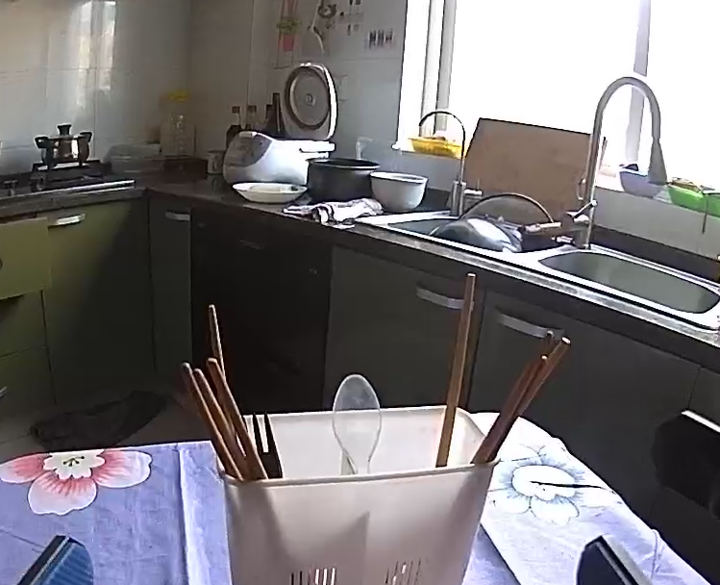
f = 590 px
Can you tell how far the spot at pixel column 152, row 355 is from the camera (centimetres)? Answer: I'd estimate 203.7cm.
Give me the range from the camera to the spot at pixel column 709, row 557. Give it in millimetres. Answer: Looks like 767mm.
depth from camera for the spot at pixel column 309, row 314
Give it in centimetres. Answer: Roughly 139.5cm from the viewpoint.
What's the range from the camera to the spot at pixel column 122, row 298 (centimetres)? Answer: 187.9cm from the camera.
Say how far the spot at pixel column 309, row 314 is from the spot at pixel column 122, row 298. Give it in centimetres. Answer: About 83.1cm apart.
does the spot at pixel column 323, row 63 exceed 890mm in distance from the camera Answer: yep
